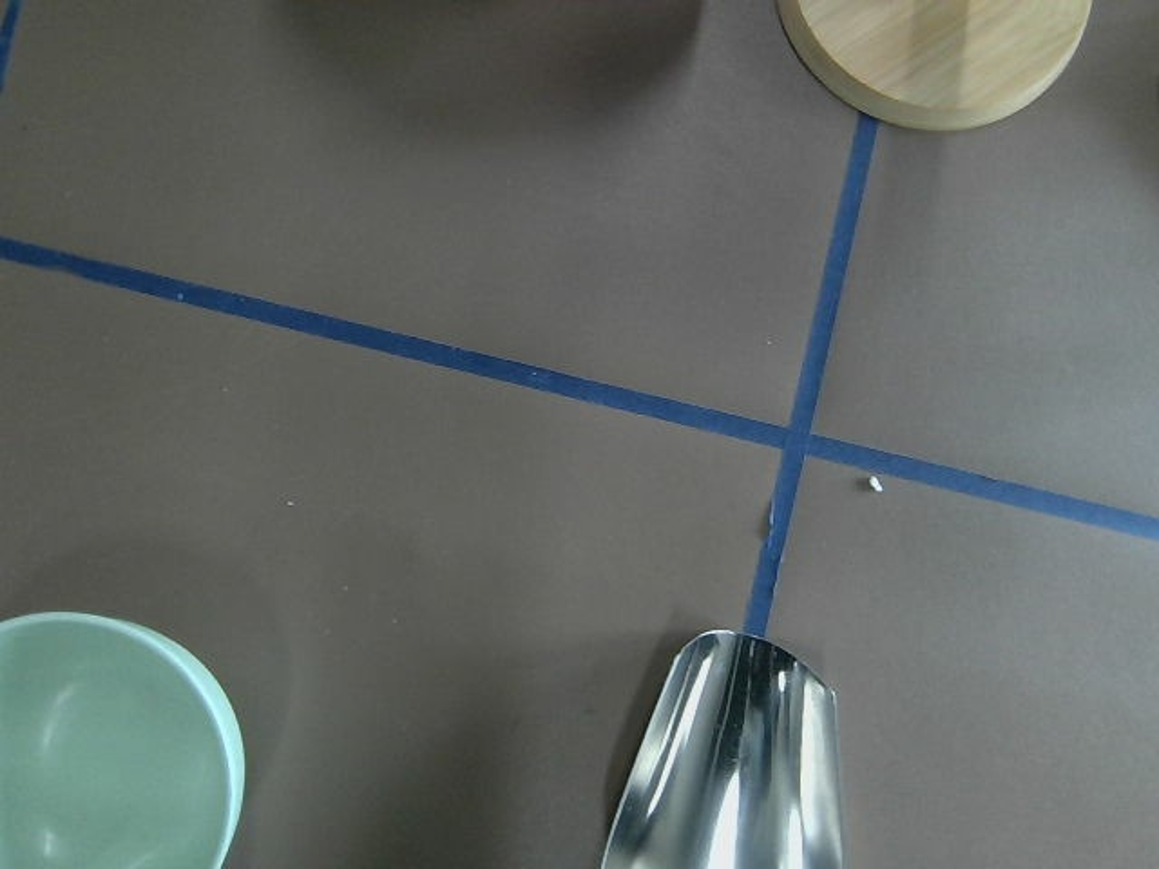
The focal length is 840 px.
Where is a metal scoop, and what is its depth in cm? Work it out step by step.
Pixel: (730, 788)
Edges: (640, 749), (835, 749)
Apparent span = 835 - 640 = 195 px
True span ≈ 8.3 cm
Distance from the camera = focal length × true span / apparent span = 840 × 8.3 / 195 = 35.8 cm
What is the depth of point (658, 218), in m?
0.39
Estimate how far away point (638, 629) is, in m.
0.37
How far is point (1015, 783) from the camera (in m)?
0.37
